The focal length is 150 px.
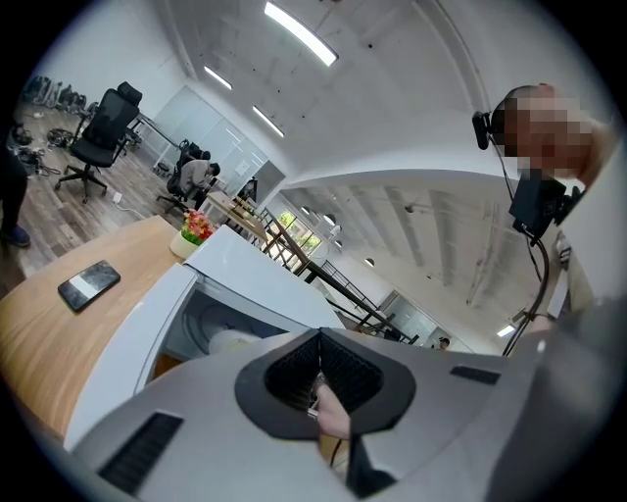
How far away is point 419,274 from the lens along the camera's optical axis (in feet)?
16.405

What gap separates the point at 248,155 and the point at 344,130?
3135 mm

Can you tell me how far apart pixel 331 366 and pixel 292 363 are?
32 mm

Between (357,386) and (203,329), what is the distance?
39.3 centimetres

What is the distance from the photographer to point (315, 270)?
1430 mm

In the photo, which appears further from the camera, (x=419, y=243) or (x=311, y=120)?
(x=419, y=243)

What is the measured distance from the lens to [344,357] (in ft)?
0.250

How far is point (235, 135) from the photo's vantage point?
3.561 meters

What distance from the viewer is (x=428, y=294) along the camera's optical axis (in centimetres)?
470.6

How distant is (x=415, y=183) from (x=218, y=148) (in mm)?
5235

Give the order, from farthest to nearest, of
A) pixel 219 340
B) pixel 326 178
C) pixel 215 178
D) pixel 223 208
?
pixel 215 178
pixel 326 178
pixel 223 208
pixel 219 340

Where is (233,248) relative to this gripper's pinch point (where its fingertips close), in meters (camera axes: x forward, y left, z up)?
(0.203, 0.195, 0.066)

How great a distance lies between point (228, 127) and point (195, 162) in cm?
317.4

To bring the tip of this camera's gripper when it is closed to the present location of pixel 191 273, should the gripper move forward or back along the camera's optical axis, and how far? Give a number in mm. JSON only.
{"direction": "forward", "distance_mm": 45}

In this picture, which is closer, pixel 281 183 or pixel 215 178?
pixel 215 178

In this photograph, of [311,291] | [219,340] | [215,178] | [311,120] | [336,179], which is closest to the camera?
[219,340]

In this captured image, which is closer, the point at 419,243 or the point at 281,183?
the point at 419,243

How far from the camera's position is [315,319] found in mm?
339

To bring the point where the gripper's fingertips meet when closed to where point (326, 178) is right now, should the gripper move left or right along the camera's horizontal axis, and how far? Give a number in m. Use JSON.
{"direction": "right", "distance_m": 0.184}

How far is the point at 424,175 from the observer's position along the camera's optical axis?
0.945 metres

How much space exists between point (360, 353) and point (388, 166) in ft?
5.542

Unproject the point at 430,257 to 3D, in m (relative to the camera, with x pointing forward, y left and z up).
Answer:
(3.824, -3.460, -0.100)

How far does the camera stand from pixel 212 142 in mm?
3313

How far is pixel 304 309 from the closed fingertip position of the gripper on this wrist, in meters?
0.241

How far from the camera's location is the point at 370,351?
6.8cm

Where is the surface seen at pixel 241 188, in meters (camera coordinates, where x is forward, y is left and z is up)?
(4.344, 2.437, 2.148)

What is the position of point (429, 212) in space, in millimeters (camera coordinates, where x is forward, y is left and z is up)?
(2744, -2512, 925)
